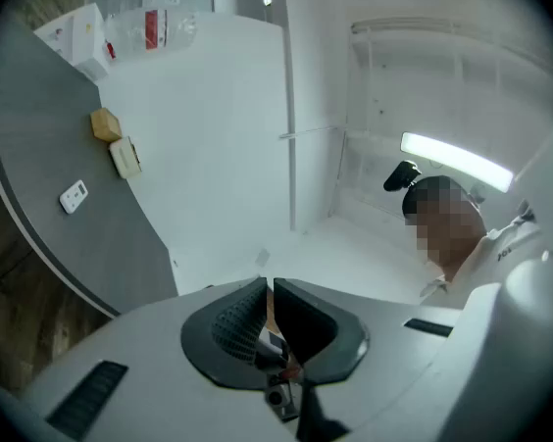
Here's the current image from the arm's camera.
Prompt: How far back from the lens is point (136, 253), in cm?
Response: Roughly 48.9 cm.

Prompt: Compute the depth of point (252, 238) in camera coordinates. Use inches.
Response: Roughly 62.6 in.

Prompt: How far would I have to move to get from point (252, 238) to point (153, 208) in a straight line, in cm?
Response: Close to 99.5 cm.

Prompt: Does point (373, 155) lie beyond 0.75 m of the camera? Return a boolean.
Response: True

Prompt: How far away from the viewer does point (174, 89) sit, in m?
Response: It's about 0.557 m away.

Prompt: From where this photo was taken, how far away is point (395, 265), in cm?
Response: I'd say 164.7 cm.

